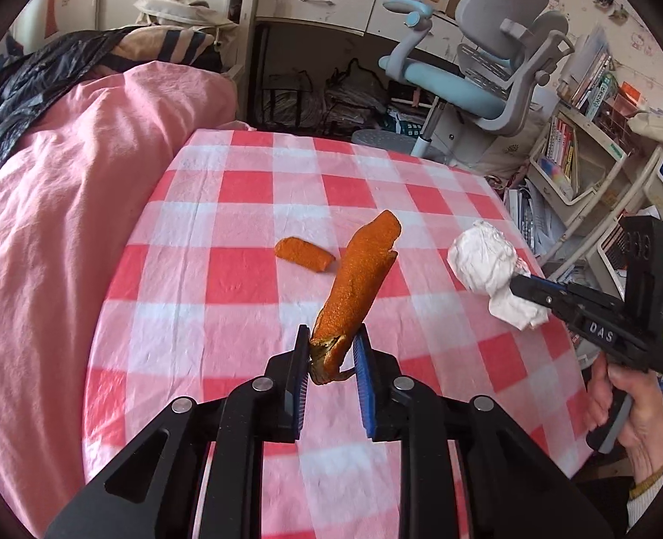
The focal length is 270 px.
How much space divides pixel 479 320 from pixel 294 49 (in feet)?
5.067

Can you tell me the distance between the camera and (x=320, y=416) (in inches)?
5.99

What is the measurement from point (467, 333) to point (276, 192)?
0.232m

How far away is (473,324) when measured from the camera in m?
0.223

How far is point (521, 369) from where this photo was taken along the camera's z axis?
0.201m

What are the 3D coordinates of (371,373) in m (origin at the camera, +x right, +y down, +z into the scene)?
(0.013, 0.034, 0.082)

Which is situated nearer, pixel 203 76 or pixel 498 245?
pixel 498 245

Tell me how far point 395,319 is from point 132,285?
0.698ft

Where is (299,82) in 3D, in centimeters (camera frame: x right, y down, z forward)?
(-16.0, -95.4, 111.3)

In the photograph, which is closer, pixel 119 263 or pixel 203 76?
pixel 119 263

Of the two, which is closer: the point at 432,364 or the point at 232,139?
the point at 432,364

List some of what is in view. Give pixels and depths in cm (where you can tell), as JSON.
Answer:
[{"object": "pink bed cover", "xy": [71, 200]}, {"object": "worktop", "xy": [243, 226], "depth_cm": 22.9}, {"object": "long orange peel strip", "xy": [358, 279], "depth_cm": 12.4}]

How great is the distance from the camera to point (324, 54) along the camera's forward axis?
1.110 metres

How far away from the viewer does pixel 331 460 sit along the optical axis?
0.445 feet

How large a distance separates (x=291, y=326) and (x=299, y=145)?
251 mm

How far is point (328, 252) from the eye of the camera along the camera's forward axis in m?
0.215

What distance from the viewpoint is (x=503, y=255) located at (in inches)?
7.24

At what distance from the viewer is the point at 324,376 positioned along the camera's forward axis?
0.109 metres
